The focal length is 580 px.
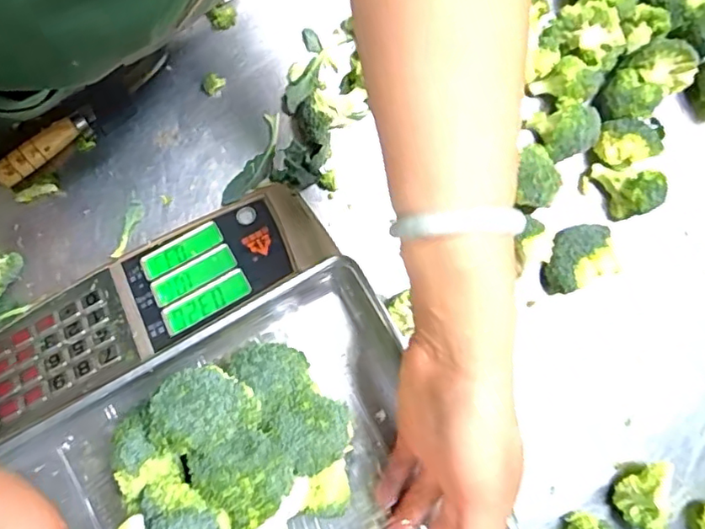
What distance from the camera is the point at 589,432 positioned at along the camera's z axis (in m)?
0.56

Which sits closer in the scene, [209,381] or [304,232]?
[209,381]

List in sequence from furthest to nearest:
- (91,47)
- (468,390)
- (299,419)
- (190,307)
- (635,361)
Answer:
(635,361) → (190,307) → (299,419) → (468,390) → (91,47)

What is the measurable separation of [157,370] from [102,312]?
9.1 cm

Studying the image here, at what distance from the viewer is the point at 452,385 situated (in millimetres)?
320

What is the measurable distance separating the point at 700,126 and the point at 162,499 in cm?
59.3

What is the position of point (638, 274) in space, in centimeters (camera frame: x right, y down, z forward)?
(26.0, 0.6, 58.7)

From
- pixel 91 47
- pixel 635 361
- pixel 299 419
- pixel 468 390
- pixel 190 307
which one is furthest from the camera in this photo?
pixel 635 361

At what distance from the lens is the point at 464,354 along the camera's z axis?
1.028 feet

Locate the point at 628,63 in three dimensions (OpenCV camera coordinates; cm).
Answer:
(24.8, -18.6, 56.1)

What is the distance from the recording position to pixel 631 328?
579 millimetres

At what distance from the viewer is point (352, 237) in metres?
0.55

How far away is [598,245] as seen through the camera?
537 mm

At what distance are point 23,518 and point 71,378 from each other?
184mm

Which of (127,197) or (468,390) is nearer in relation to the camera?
(468,390)

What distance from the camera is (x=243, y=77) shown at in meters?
0.55

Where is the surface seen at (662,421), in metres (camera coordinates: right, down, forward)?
(0.262, 0.133, 0.561)

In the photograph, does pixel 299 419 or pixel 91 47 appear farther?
pixel 299 419

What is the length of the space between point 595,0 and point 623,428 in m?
0.39

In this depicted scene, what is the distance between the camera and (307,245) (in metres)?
0.48

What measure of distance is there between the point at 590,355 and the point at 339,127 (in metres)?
0.31

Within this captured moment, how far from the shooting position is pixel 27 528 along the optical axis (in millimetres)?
258

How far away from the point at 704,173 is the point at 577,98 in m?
0.15
